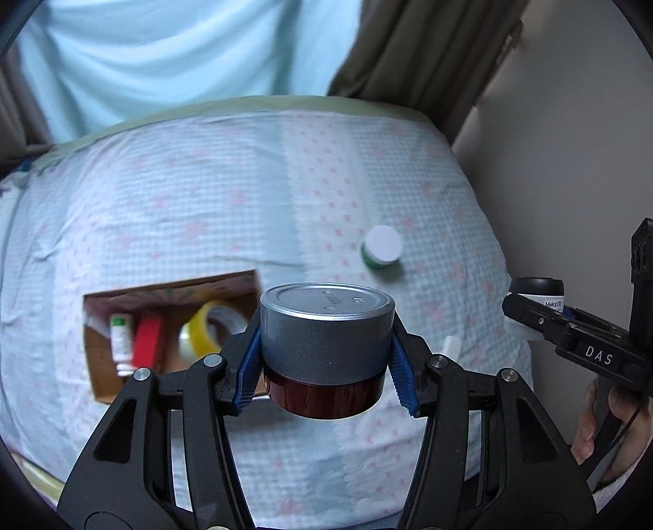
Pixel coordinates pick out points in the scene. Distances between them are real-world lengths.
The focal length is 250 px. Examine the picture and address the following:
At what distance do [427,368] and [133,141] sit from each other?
79.5 cm

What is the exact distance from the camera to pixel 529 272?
56.1 cm

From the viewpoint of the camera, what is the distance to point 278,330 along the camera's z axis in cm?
8.8

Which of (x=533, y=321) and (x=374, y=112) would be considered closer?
(x=533, y=321)

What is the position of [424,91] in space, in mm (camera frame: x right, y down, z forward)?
(325, -546, 670)

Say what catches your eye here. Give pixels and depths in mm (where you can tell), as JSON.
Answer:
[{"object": "bedspread", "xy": [204, 203], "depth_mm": 487}, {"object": "open cardboard box", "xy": [101, 379]}, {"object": "yellow tape roll", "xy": [207, 326]}, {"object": "white lid", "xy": [383, 247], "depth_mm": 464}, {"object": "wall", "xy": [571, 163]}]

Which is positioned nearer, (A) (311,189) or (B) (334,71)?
(A) (311,189)

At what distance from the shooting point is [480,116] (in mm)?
633

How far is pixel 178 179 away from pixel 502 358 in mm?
868

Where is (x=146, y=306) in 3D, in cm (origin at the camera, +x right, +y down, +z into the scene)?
(-31.1, 9.0, 34.5)

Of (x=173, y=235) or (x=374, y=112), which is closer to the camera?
(x=173, y=235)

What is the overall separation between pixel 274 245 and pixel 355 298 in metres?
0.395

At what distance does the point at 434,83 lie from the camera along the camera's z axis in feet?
2.057

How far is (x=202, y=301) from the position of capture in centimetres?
38.2

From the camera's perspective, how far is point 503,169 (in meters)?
0.604

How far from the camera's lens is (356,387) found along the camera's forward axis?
0.290 feet

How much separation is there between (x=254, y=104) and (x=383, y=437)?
2.778ft

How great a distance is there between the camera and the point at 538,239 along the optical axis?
517 millimetres
